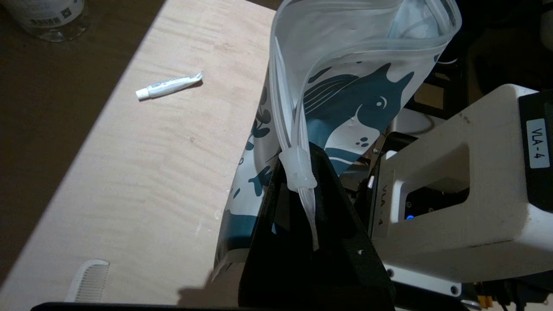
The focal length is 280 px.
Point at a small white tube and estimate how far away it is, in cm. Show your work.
Pixel: (169, 86)
Edge pixels: (136, 96), (202, 76)
Size in pixels = √((202 - 136)² + (96 - 76)²) = 69 px
Physical size ≈ 7.3 cm
Distance = focal length · physical size / size in pixels = 280 · 7.3 / 69 = 29.6 cm
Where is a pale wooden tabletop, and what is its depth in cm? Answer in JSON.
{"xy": [143, 172], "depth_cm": 27.9}
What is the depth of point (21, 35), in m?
0.300
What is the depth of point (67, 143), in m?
0.274
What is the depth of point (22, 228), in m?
0.244
